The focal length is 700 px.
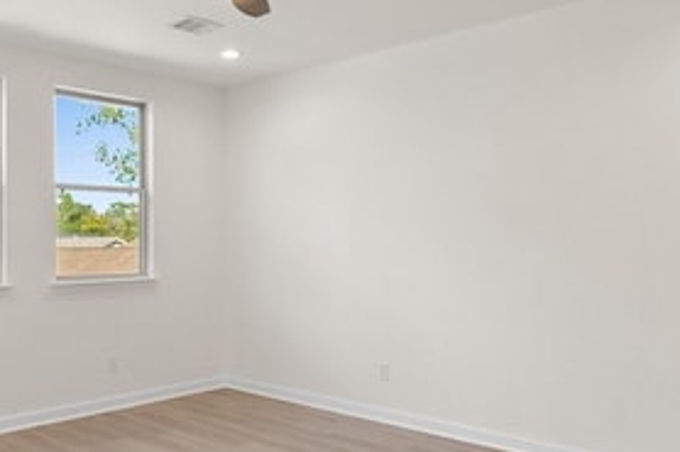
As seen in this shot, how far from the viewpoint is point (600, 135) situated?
4.35 metres

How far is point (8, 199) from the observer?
4886 mm

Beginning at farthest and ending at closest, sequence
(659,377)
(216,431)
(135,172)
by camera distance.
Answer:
(135,172), (216,431), (659,377)

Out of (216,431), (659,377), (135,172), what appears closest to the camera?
(659,377)

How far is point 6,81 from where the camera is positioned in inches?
192

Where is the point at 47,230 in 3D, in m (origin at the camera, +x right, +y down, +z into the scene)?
(-2.22, 0.04, 5.12)

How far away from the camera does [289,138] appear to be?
5.96m

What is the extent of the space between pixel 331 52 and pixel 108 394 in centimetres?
322

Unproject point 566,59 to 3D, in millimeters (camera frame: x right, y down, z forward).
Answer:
(1350, -1011, 4471)

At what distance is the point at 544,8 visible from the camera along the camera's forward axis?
4.52m

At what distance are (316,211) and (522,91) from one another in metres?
1.90

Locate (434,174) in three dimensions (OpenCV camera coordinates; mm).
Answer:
(637, -360, 5071)

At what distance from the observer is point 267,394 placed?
6.05m

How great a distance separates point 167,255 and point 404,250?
83.6 inches

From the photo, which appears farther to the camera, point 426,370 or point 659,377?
point 426,370

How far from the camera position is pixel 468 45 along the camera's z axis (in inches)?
193

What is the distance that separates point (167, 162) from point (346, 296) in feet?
6.39

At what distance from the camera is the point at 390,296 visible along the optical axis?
5308mm

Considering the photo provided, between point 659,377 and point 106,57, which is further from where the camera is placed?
point 106,57

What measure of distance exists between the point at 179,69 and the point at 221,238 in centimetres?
160

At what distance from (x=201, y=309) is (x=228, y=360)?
1.85 ft

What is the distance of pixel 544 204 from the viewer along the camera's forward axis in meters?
4.55

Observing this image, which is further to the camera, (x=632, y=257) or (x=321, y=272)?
(x=321, y=272)
